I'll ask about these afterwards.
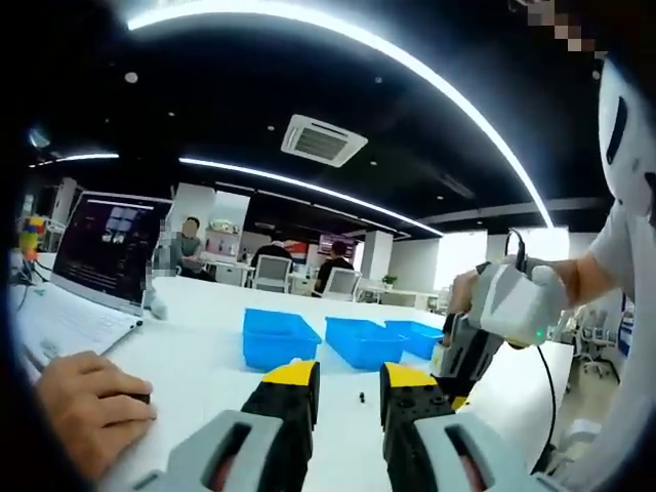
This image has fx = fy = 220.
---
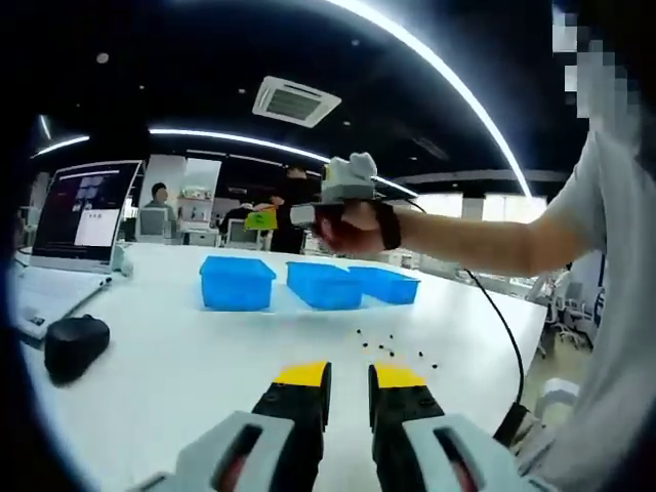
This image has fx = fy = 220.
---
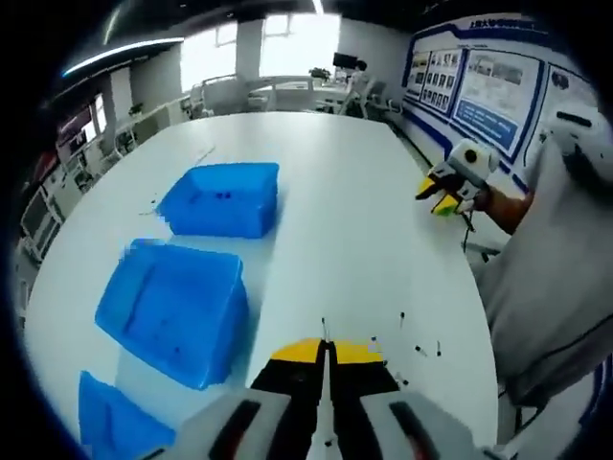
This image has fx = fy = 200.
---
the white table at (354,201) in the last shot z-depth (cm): 33
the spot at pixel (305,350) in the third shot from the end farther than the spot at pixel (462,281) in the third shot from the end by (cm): 9
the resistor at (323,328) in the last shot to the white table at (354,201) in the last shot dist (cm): 22
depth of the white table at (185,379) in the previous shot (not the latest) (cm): 12
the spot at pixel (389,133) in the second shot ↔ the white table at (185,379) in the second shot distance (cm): 350
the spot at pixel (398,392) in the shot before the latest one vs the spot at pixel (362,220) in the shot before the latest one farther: spot at pixel (362,220) in the shot before the latest one
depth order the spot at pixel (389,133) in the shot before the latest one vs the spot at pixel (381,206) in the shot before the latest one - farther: spot at pixel (389,133) in the shot before the latest one
